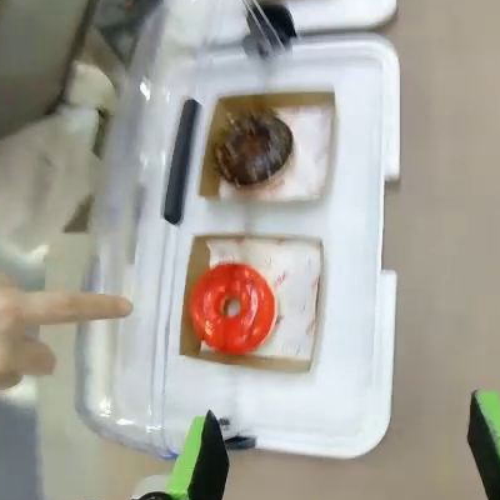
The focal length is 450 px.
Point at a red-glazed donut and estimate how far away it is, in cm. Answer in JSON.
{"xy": [231, 281], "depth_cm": 45.0}
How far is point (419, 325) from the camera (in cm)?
43.4
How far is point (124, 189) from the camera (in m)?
0.332
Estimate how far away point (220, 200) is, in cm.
48.9
